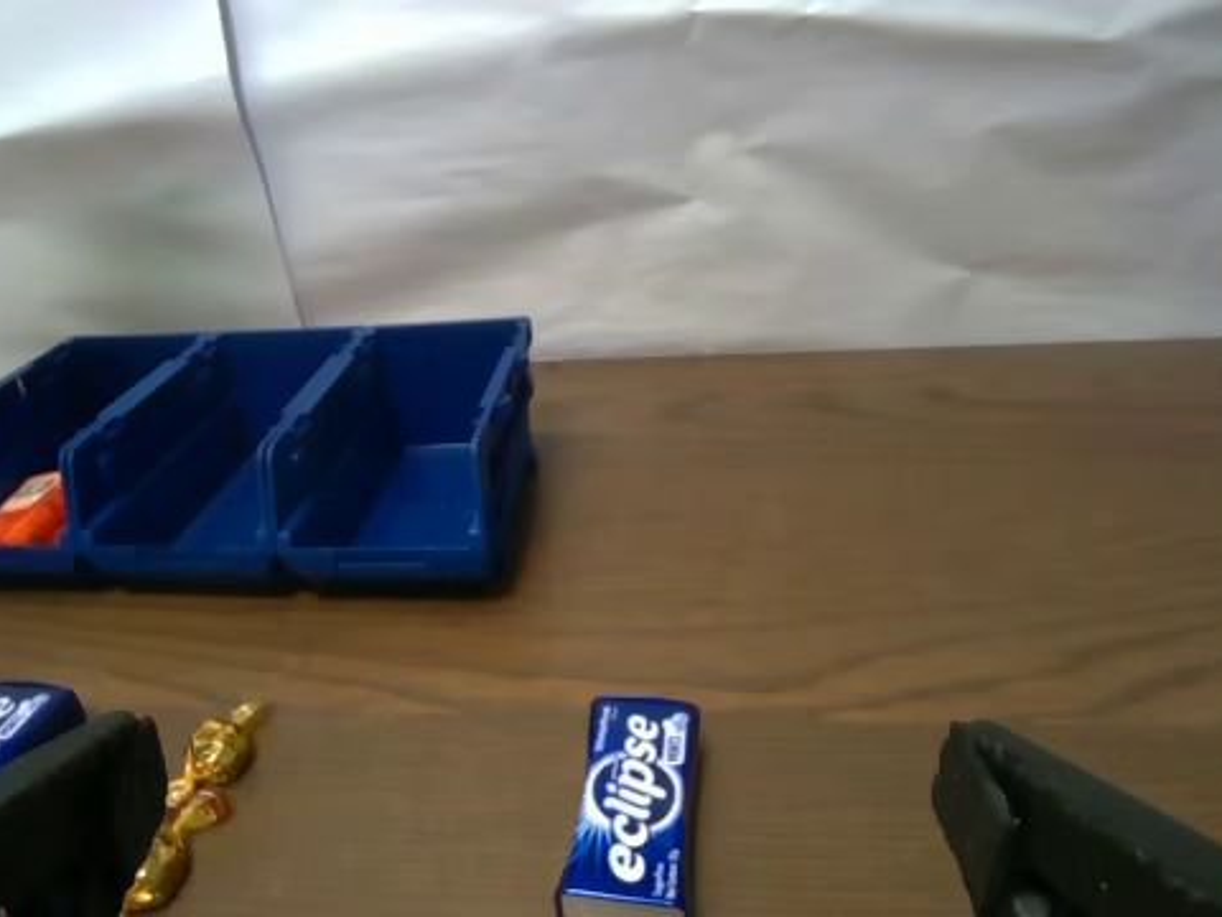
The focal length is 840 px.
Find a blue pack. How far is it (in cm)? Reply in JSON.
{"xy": [627, 874], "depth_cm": 24.1}
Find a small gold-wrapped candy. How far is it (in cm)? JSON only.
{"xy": [220, 742], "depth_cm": 31.4}
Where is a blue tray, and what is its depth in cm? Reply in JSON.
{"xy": [271, 457], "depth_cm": 37.0}
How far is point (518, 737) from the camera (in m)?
0.319
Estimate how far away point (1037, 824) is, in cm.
7.5
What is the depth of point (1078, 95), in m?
0.498
